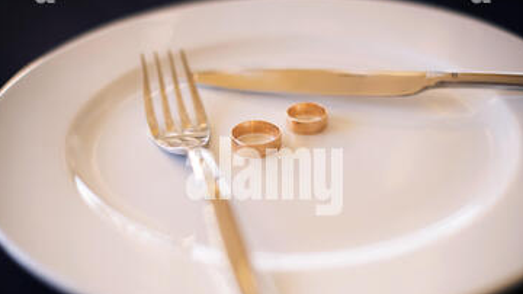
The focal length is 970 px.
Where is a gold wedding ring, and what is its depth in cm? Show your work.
Position in the image: (256, 137)
Edges: (231, 138), (279, 137)
Apparent span = sqrt((279 - 231)^2 + (138 - 137)^2) = 48 px
Real span: about 2.2 cm
Depth = focal length * real span / apparent span = 970 * 2.2 / 48 = 44.5 cm
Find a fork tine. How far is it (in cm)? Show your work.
Position in the image: (148, 99)
Edges: (141, 54), (154, 136)
Apparent span = sqrt((154 - 141)^2 + (136 - 54)^2) = 83 px
Real span: about 3.8 cm
Depth = focal length * real span / apparent span = 970 * 3.8 / 83 = 44.4 cm
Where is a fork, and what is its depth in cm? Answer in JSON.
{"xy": [250, 284], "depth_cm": 35.0}
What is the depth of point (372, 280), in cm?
35.4
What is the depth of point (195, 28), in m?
0.52
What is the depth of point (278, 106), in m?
0.46
